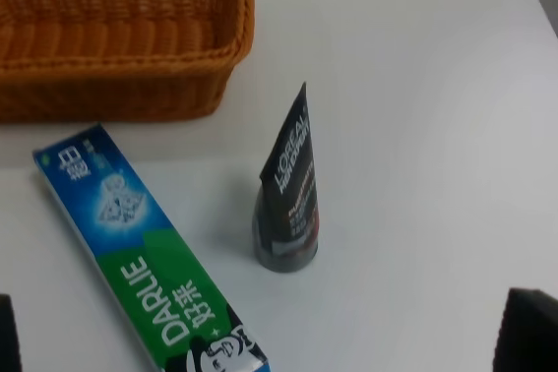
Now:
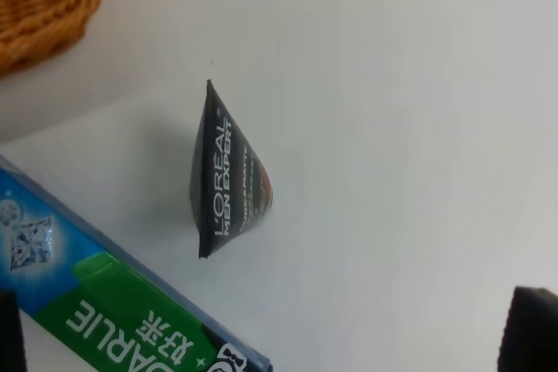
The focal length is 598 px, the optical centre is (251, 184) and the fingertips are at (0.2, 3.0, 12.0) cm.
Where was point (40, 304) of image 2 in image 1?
[107, 249]
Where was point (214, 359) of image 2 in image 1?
[227, 333]
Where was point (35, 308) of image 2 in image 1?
[102, 251]
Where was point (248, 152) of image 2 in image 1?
[312, 172]
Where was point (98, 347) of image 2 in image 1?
[137, 295]
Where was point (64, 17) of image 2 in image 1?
[215, 59]
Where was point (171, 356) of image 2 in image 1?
[192, 320]
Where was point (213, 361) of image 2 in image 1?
[225, 335]
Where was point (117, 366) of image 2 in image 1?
[145, 314]
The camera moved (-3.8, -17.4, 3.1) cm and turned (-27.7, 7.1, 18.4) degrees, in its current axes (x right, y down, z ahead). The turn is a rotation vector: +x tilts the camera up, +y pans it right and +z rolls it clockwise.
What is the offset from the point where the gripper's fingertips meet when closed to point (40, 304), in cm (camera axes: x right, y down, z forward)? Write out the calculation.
Match in image 1: (107, 249)
Lens distortion: small
Without the rotation = (107, 249) rotated by (27.7, -7.1, -18.4) degrees = (-2, 12)
Disparity in y = 12 - 304 = -292 px
Pixels from centre = 12 - 184 = -172 px
Depth = (focal length * move down - pixels from centre * move ahead) / disparity = (598 * (-17.4) - (-172) * 3.1) / (-292) = (-10405.2 - (-533.2)) / (-292) = -9872 / (-292) = 33.8 cm
Right of the camera: about -11.8 cm
Down from the camera: about 6.7 cm
Offset = (right, down, depth) - fingertips = (-11.8, 6.7, 33.8) - (0.2, 3.0, 12.0) = (-12.0, 3.7, 21.8) cm
Between the fingers? no
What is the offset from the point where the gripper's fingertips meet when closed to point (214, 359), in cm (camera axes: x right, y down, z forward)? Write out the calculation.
Match in image 1: (227, 333)
Lens distortion: small
Without the rotation = (227, 333) rotated by (27.7, -7.1, -18.4) degrees = (154, 55)
Disparity in y = 55 - 359 = -304 px
Pixels from centre = 55 - 184 = -129 px
Depth = (focal length * move down - pixels from centre * move ahead) / disparity = (598 * (-17.4) - (-129) * 3.1) / (-304) = (-10405.2 - (-399.9)) / (-304) = -10005.3 / (-304) = 32.9 cm
Right of the camera = (x - centre x) * depth / focal length = (214 - 251) * 32.9 / 598 = -2.0 cm
Down from the camera = (y - centre y) * depth / focal length = (359 - 184) * 32.9 / 598 = 9.6 cm
Offset = (right, down, depth) - fingertips = (-2.0, 9.6, 32.9) - (0.2, 3.0, 12.0) = (-2.2, 6.6, 20.9) cm
Between the fingers? no
